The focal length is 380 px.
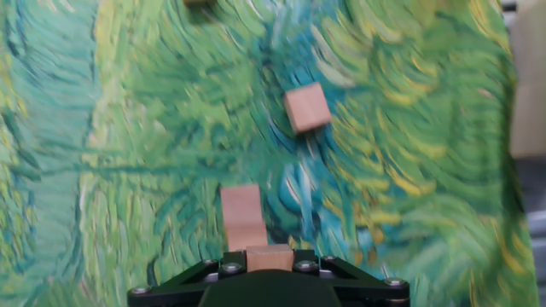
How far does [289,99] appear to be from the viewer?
308 mm

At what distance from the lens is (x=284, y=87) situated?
1.104ft

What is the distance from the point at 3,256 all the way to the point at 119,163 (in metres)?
0.12

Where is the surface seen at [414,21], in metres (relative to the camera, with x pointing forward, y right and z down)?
(0.345, 0.123, -0.114)

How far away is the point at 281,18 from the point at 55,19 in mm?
195

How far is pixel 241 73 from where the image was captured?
33.6cm

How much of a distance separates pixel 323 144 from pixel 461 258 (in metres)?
0.15

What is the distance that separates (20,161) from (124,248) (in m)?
0.11

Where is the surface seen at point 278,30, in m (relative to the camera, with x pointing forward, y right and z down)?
(0.340, 0.003, -0.105)

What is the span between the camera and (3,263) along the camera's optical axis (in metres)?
0.32

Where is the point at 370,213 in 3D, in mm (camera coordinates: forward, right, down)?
(330, 81, 54)

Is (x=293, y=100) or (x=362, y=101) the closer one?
(x=293, y=100)

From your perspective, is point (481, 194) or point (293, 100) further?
point (481, 194)

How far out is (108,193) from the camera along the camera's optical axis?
325 millimetres

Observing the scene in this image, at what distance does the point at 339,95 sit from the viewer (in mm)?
337

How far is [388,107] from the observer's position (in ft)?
1.11

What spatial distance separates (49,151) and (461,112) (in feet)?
1.16

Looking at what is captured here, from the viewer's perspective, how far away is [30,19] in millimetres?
331

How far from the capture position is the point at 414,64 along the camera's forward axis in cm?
34.2

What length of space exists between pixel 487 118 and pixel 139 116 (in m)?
0.30
